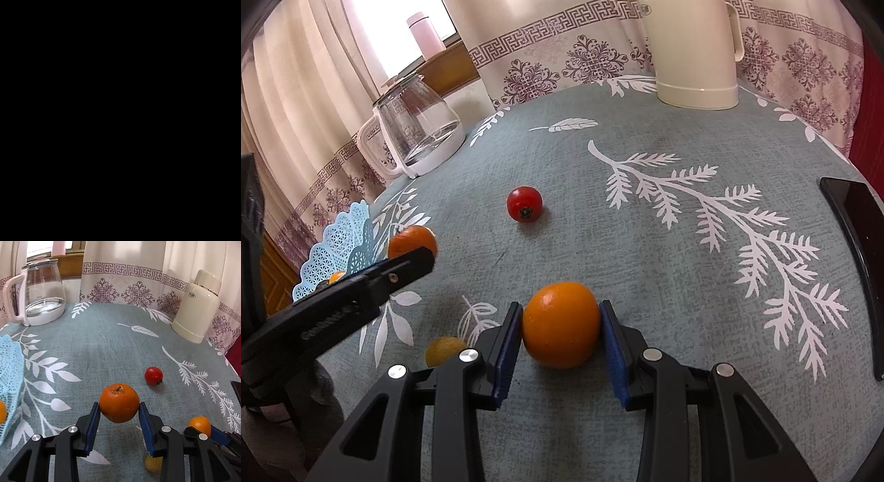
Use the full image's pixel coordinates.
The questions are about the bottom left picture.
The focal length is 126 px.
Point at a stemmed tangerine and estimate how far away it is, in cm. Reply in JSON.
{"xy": [119, 402], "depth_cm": 10.6}
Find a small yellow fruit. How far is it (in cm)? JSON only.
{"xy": [153, 464], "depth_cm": 10.2}
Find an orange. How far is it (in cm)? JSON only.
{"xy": [199, 425], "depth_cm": 12.9}
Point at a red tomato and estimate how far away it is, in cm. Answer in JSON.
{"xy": [153, 375], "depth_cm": 18.6}
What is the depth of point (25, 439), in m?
0.107
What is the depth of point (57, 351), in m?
0.214
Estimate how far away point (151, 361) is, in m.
0.234
